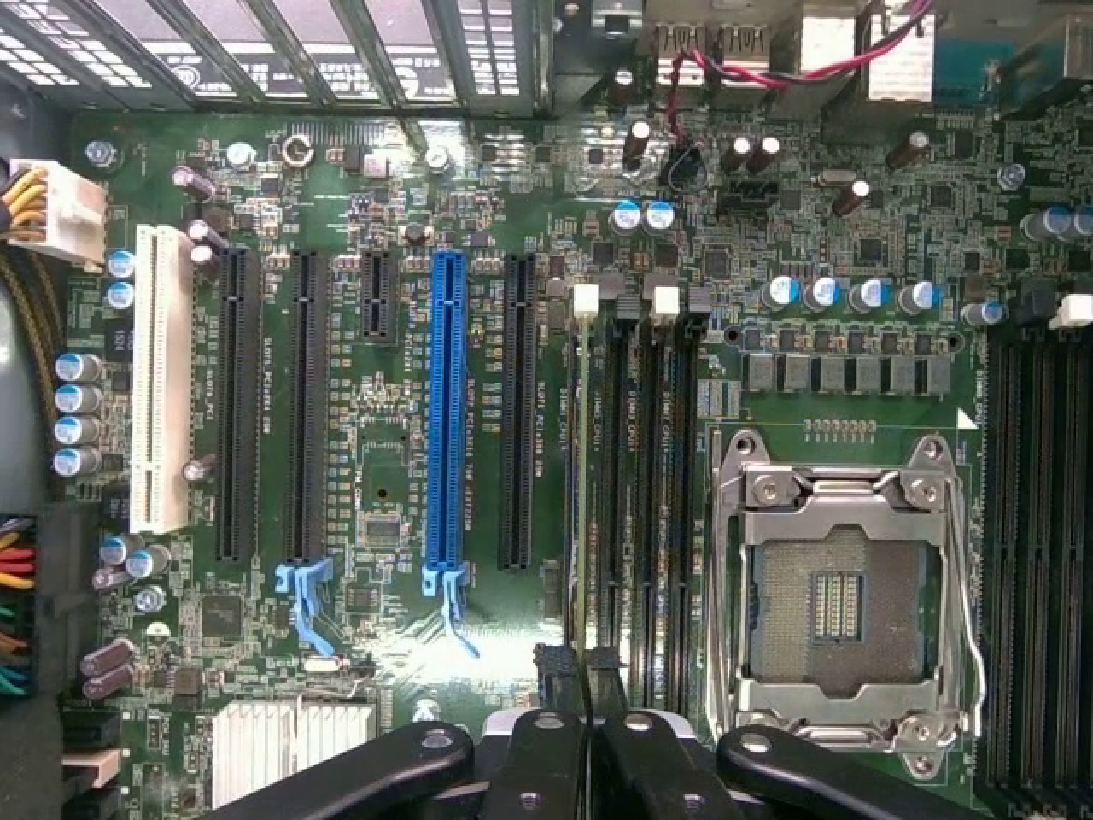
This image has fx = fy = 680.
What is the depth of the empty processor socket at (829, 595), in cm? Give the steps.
Real size ≈ 7.7 cm
Edge pixels: (712, 592), (966, 600)
Size in pixels = √((966 - 712)² + (600 - 592)²) = 254 px
Distance from the camera = focal length · real size / size in pixels = 680 · 7.7 / 254 = 20.6 cm
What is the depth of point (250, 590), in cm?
20.0
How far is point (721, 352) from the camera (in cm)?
20.1
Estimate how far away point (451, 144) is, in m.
0.201
